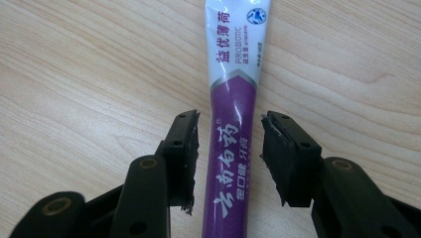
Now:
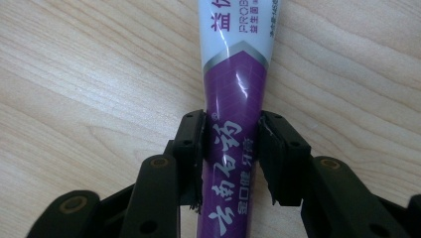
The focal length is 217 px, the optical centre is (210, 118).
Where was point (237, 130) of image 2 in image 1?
[235, 131]
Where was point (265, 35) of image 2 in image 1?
[254, 65]
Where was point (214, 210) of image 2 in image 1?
[218, 196]
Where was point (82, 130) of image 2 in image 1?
[112, 139]
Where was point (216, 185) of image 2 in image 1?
[220, 175]
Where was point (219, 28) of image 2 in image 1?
[221, 60]
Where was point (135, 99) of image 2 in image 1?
[156, 114]
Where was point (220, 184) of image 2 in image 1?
[223, 174]
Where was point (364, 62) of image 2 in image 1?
[327, 85]
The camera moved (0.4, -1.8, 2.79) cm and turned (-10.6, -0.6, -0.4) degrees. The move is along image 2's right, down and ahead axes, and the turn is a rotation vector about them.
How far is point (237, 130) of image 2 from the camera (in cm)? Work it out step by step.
Same point in image 1: (235, 131)
Lens distortion: small
With the camera's turn undone = (235, 131) rotated by (10.6, 0.6, 0.4) degrees = (238, 91)
Shift in y = 91 - 130 = -39 px
Pixels from centre = 91 - 118 = -27 px
Depth = (focal length × move down - pixels from centre × move ahead) / shift = (217 × (-1.8) - (-27) × 2.79) / (-39) = (-390.6 - (-75.33)) / (-39) = -315.27 / (-39) = 8.1 cm
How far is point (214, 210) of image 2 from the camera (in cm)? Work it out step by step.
Same point in image 1: (218, 196)
Lens distortion: small
With the camera's turn undone = (218, 196) rotated by (10.6, 0.6, 0.4) degrees = (219, 153)
Shift in y = 153 - 210 = -57 px
Pixels from centre = 153 - 118 = 35 px
Depth = (focal length × move down - pixels from centre × move ahead) / shift = (217 × (-1.8) - 35 × 2.79) / (-57) = (-390.6 - 97.65) / (-57) = -488.25 / (-57) = 8.6 cm
